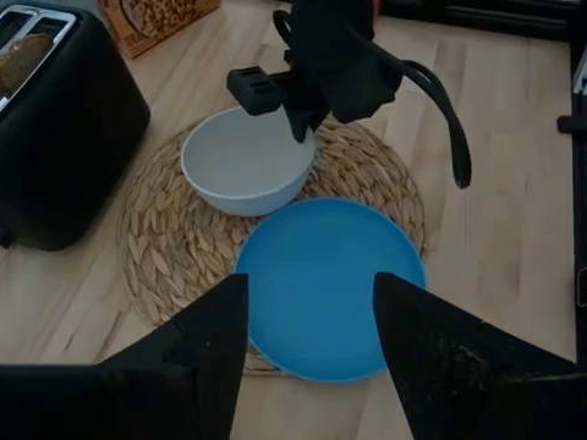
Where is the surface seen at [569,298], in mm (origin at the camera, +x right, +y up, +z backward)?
(306, -88, -444)

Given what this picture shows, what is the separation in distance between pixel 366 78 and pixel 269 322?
249 mm

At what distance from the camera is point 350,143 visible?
0.545 metres

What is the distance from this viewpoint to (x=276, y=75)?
38.3 centimetres

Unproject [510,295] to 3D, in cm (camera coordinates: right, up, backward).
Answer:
(24.3, -8.4, -44.7)

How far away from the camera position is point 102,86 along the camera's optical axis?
45.2 cm

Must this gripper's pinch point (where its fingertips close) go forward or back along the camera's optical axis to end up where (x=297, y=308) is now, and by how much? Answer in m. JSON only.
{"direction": "forward", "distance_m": 0.307}

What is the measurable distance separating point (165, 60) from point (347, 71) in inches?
17.27

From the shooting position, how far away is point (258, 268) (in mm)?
436

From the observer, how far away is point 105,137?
0.475 metres

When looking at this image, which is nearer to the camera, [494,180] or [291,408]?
[291,408]

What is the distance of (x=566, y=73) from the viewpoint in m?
0.611

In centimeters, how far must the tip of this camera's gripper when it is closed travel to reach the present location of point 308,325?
31.0

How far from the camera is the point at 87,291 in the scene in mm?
456

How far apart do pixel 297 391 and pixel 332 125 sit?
351 mm

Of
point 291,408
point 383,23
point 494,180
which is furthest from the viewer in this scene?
point 383,23

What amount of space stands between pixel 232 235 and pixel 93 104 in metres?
0.219

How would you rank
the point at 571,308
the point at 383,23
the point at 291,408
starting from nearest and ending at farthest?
the point at 291,408
the point at 571,308
the point at 383,23

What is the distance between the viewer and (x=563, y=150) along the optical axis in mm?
541

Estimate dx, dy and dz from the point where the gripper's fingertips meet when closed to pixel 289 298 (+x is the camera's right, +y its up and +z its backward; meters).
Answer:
(-0.012, -0.064, -0.313)

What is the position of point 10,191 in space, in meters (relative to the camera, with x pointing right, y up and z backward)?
(-0.275, 0.028, -0.372)

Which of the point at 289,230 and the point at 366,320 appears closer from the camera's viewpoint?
the point at 366,320

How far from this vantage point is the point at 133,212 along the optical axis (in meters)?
0.499

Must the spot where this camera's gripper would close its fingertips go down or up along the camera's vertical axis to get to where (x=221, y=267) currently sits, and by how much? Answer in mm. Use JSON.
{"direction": "down", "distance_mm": 35}

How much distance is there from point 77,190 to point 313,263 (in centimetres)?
28.3

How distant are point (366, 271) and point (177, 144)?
0.312m

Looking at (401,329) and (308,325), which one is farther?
(308,325)
